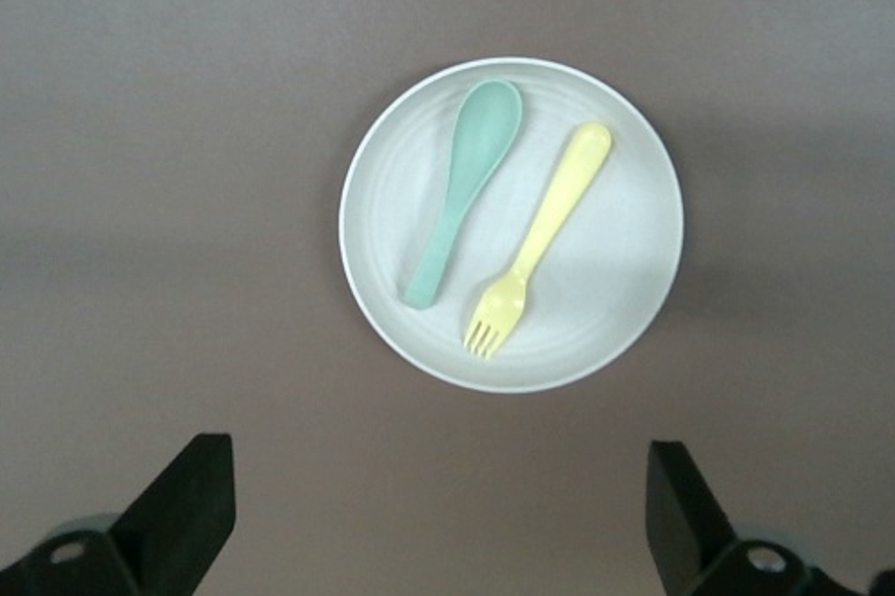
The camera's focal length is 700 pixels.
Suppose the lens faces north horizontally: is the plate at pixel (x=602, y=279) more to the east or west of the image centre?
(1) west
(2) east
(2)

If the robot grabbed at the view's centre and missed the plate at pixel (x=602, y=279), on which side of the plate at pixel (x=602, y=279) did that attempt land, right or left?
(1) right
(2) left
(2)

